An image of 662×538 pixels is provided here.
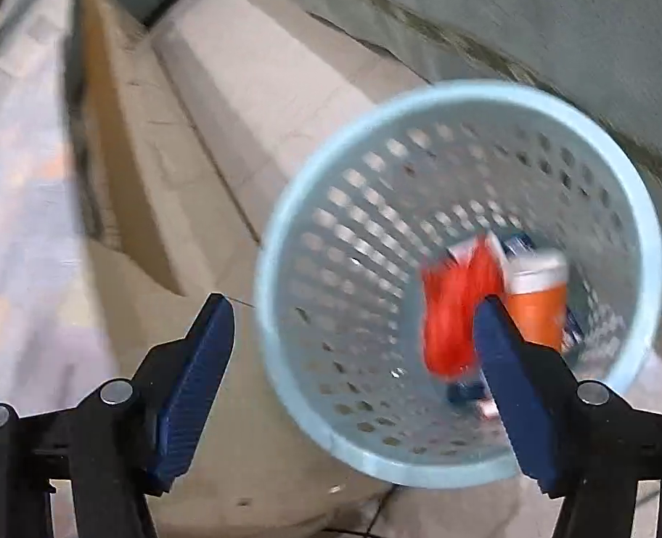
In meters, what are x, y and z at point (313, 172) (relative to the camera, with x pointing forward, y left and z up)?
(0.338, 0.014, 0.074)

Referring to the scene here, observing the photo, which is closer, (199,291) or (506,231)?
(199,291)

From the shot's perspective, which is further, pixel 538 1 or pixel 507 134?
pixel 507 134

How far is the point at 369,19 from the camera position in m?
0.527

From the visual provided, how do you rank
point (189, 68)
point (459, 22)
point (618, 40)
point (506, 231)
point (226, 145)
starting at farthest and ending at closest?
point (189, 68) → point (226, 145) → point (506, 231) → point (459, 22) → point (618, 40)

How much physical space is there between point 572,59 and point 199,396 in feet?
0.976

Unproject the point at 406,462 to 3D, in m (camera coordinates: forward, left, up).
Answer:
(0.240, -0.041, -0.113)

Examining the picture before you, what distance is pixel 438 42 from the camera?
1.335ft

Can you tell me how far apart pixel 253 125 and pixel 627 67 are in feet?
2.242

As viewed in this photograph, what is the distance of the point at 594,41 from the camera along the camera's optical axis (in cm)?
20.8

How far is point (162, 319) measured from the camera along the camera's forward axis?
267 millimetres

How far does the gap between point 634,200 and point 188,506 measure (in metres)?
0.289

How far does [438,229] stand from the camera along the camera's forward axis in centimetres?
43.4

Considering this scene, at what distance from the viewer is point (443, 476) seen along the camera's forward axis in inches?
8.87

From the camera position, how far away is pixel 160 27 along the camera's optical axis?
3.872 feet

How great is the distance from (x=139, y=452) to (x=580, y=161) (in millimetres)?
296

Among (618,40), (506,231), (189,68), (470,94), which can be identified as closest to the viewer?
(618,40)

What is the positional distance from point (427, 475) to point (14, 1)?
1.588 m

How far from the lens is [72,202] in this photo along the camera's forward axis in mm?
249

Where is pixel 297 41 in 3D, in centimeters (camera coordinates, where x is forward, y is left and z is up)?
(80.5, 7.2, 44.6)

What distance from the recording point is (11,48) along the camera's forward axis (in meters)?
0.720

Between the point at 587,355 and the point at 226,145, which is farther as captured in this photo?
the point at 226,145

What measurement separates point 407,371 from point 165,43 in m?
1.153
